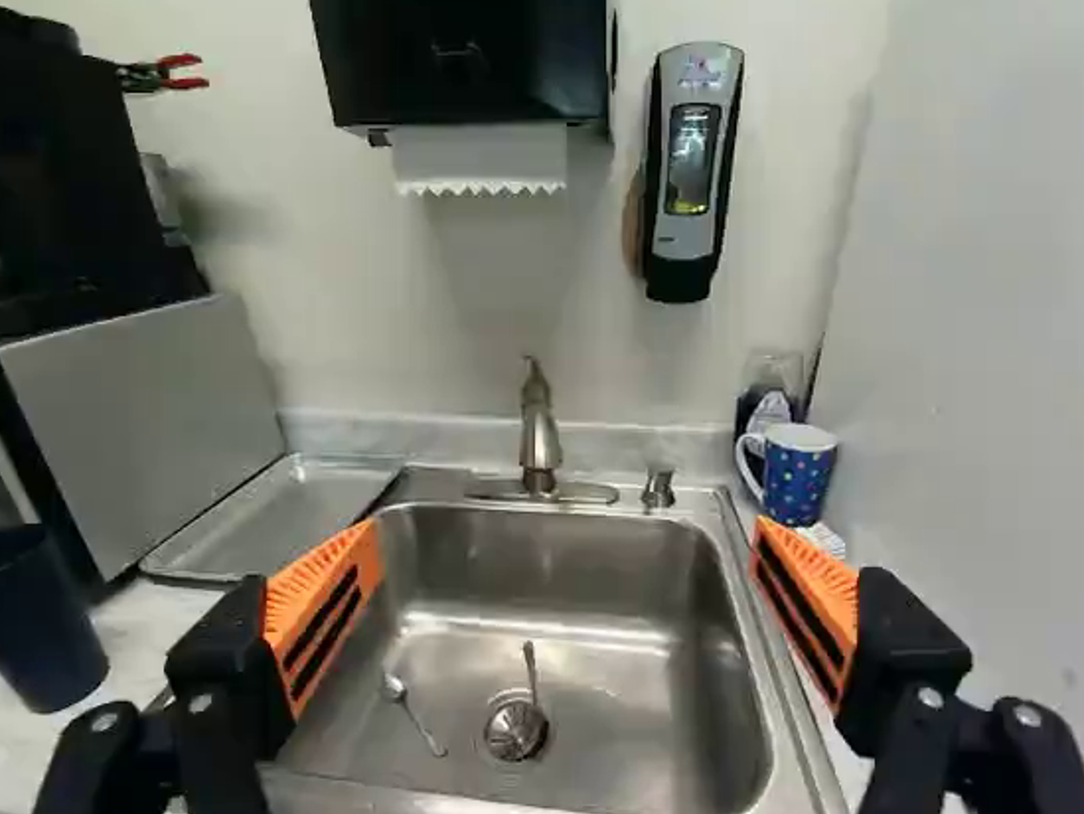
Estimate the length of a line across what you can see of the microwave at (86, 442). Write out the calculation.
True span ≈ 29.7 cm
Endpoints: (68, 329), (108, 579)
Span in the image = √((108 − 68)² + (579 − 329)²) = 253 px
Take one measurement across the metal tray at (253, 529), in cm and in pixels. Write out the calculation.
True span ≈ 32.4 cm
Endpoints: (173, 580), (362, 462)
Span in the image = √((362 − 173)² + (580 − 462)²) = 223 px
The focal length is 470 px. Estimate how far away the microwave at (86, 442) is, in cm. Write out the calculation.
Distance = focal length × true span / span in the image = 470 × 29.7 / 253 = 55.2 cm
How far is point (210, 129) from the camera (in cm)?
71.7
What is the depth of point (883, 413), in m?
0.524
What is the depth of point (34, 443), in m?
0.479
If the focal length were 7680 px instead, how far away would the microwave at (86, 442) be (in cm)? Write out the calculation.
Distance = focal length × true span / span in the image = 7680 × 29.7 / 253 = 901.6 cm
